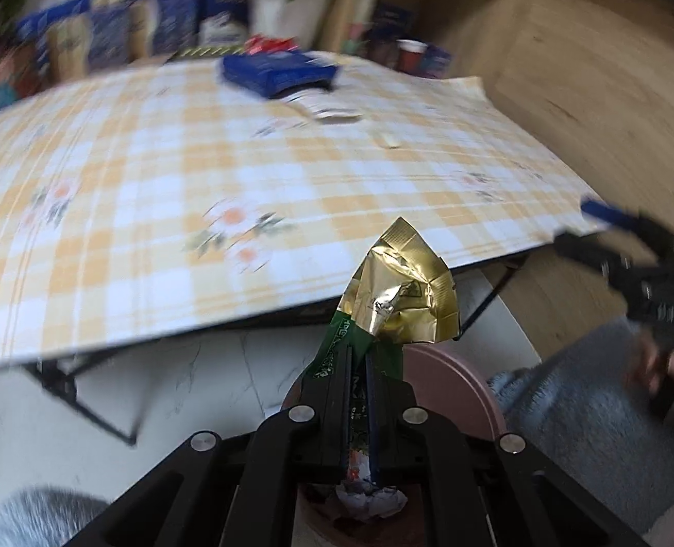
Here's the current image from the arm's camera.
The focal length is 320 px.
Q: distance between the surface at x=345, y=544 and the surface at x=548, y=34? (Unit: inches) about 44.3in
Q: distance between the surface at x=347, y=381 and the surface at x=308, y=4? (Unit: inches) about 27.7in
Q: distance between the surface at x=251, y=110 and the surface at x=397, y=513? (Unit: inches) about 22.5in
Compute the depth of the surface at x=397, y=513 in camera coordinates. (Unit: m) about 0.352m
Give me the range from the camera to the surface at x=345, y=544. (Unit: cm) about 20.9cm
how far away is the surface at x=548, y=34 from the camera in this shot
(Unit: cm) about 53.7cm
